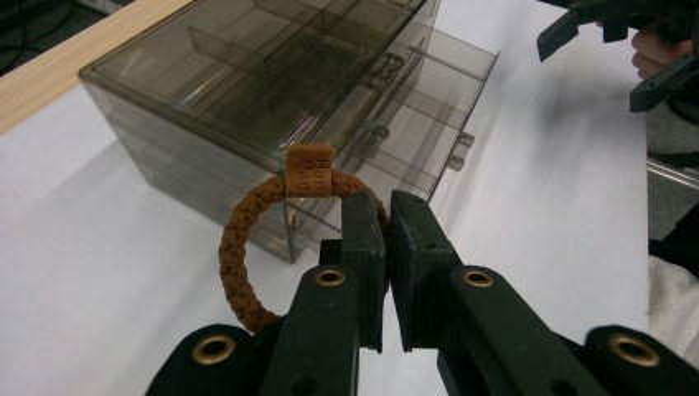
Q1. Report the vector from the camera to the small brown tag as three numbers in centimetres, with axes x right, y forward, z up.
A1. [-1.1, 10.1, 1.1]

